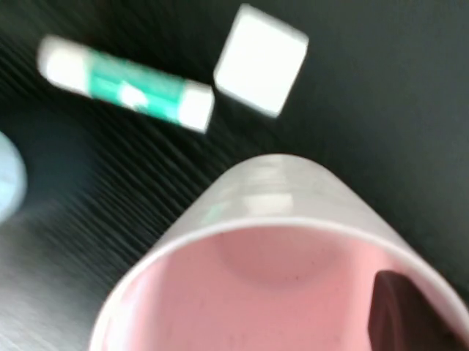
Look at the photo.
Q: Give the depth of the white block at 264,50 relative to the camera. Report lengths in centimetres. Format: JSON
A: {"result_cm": 23.9}
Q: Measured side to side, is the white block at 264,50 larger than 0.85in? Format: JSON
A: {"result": true}
